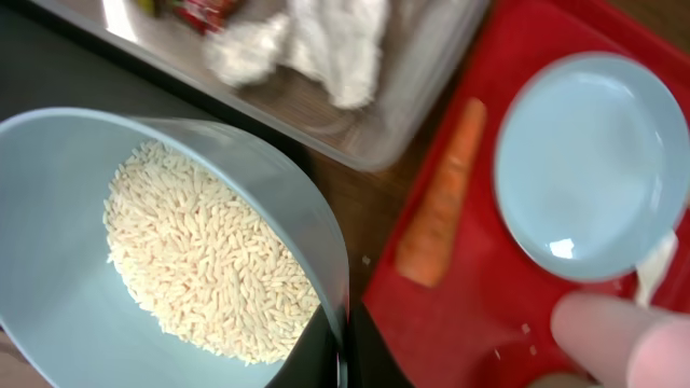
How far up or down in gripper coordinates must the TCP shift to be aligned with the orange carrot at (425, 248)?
down by 2.8 in
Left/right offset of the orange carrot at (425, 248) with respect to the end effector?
right by 2.3 in
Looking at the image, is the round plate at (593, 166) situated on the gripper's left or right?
right
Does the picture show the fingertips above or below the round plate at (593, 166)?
below
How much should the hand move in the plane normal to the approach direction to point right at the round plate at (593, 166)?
right by 8.6 in, down by 1.5 in
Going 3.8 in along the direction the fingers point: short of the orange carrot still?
yes
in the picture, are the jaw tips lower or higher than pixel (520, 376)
higher
